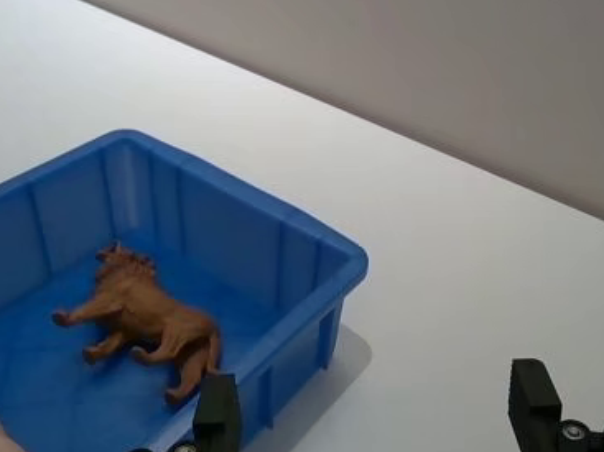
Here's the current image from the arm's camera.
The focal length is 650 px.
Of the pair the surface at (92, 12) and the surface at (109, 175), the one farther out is the surface at (92, 12).
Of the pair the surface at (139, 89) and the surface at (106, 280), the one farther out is the surface at (139, 89).
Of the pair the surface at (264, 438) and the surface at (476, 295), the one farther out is the surface at (476, 295).
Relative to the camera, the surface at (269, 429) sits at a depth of 318 mm.
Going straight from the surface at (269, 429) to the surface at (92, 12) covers 523 mm.
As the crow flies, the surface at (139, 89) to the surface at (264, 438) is 355 mm.
